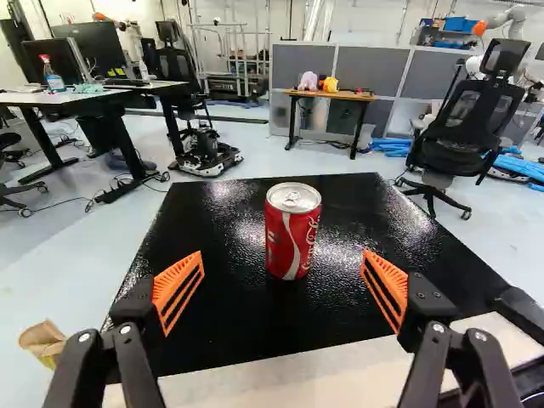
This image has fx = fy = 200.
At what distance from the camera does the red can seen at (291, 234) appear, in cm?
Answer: 20.1 cm
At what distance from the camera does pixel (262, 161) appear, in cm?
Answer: 245.3 cm
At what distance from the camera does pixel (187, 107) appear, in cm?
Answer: 248.1 cm
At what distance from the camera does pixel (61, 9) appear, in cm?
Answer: 442.8 cm
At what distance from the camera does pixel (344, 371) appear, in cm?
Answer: 17.3 cm
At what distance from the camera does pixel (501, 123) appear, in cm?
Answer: 125.9 cm
